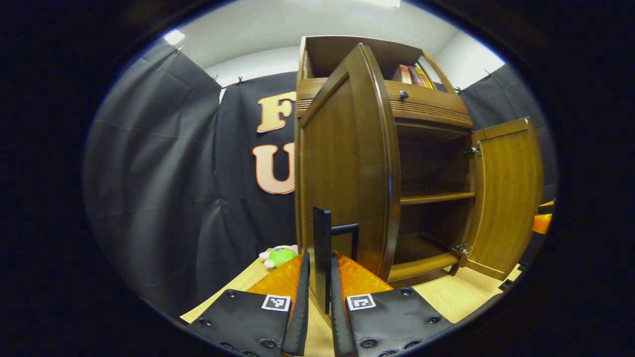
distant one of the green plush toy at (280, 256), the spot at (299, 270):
the green plush toy at (280, 256)
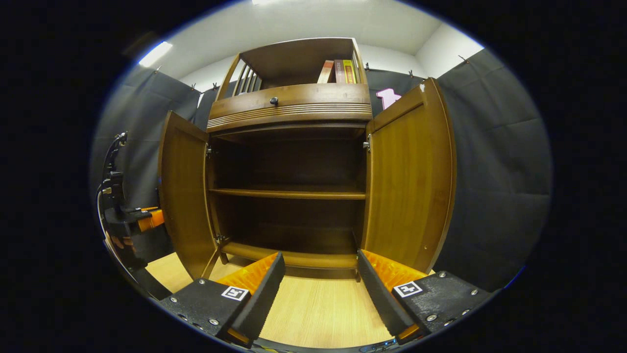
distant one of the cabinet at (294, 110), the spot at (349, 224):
the spot at (349, 224)
